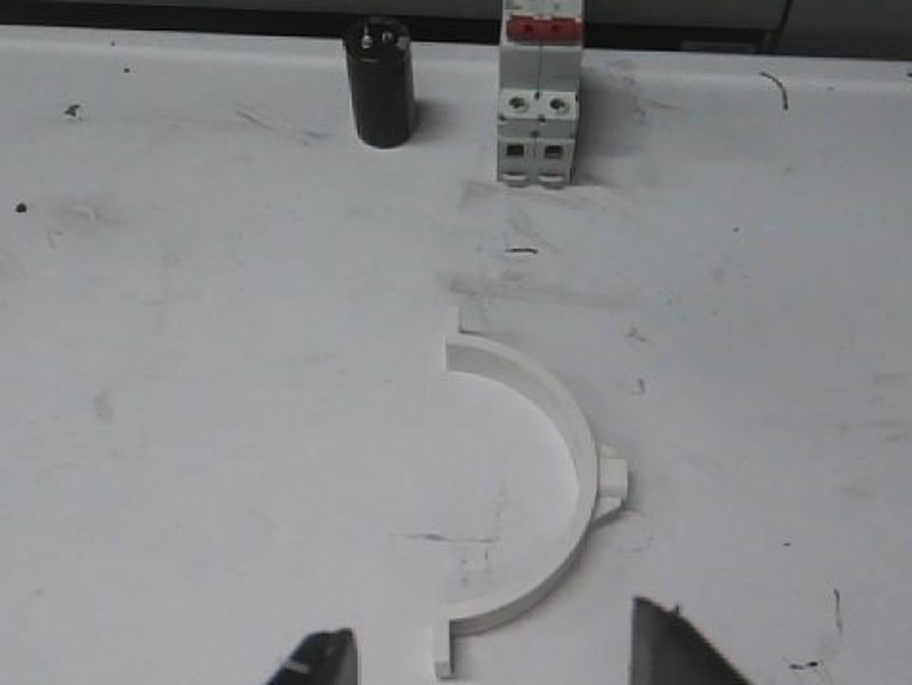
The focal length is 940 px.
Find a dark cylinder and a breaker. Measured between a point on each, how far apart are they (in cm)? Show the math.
Dark cylinder: pixel (375, 43), depth ≈ 42.4 cm
Breaker: pixel (536, 125), depth ≈ 41.9 cm
Offset across the image ≈ 8.1 cm
Depth offset = 42.4 - 41.9 = 0.5 cm
Distance = √(offset across the image² + depth offset²) = √(8.1² + 0.5²) = 8.1 cm
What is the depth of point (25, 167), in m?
0.457
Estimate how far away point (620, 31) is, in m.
0.503
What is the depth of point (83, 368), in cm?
40.2
